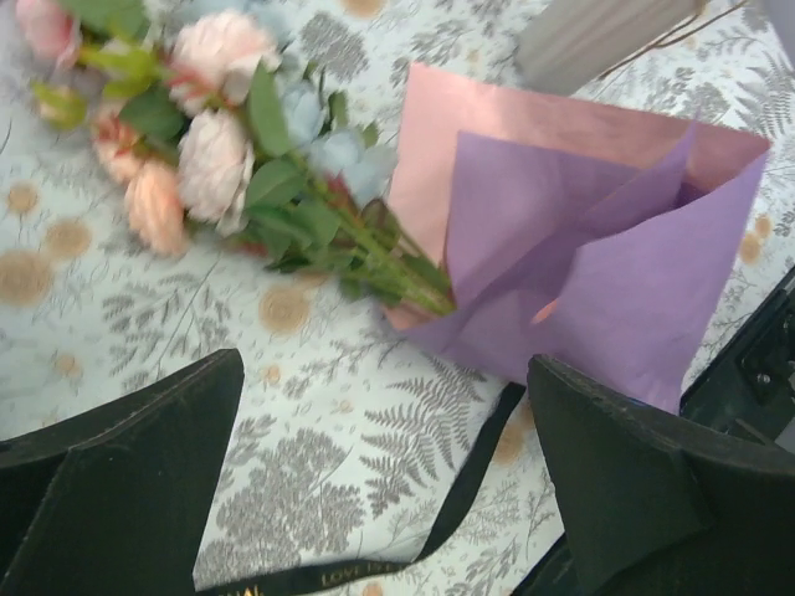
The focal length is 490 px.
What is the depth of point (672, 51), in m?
0.561
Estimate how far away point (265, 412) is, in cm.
38.3
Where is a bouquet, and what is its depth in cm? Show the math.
Pixel: (225, 135)
Endpoints: (217, 232), (264, 28)
Span in the image = √((264 − 217)² + (232 − 28)²) = 209 px
Real span ≈ 13.1 cm
Distance from the camera = focal length × real span ÷ span in the image = 490 × 13.1 ÷ 209 = 30.7 cm
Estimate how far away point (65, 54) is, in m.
0.283
